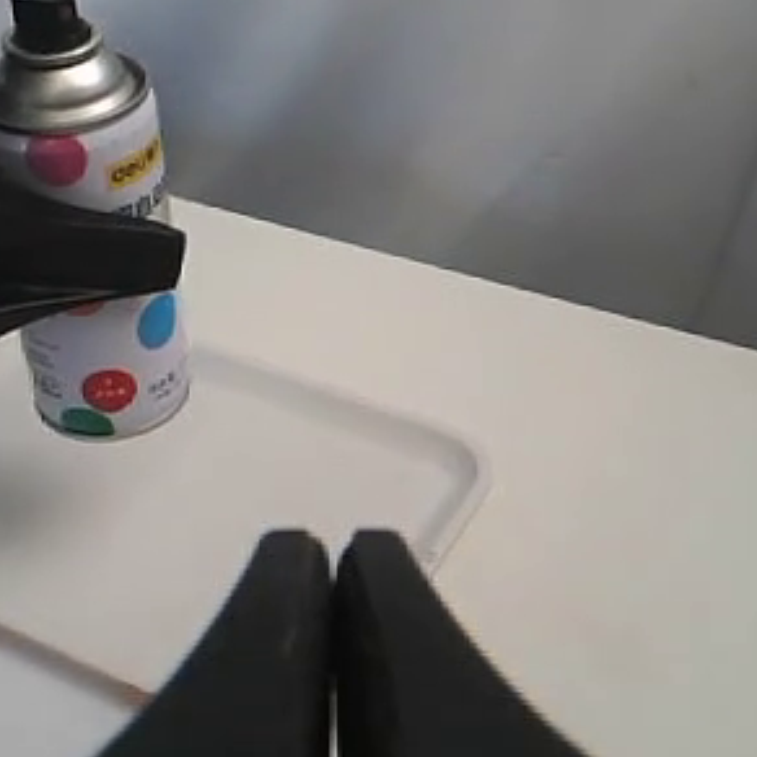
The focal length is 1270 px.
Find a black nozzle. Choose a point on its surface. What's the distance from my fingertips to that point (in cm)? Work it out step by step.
Where the fingertips would meet: at (330, 696), depth ≈ 12.0 cm
Black nozzle: at (47, 19), depth ≈ 37.0 cm
Forward = object depth - fingertip depth = 37.0 - 12.0 = 25.0 cm
Right of the fingertips ≈ -7.8 cm
Down from the fingertips ≈ -12.6 cm
Straight-line distance = √(forward² + right² + down²) = √(25.0² + (-7.8)² + (-12.6)²) = 29.1 cm
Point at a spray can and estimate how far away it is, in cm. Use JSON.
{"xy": [66, 120], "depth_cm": 37.2}
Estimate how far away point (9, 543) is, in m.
0.528
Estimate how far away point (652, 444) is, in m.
0.603
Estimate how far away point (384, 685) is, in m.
0.087
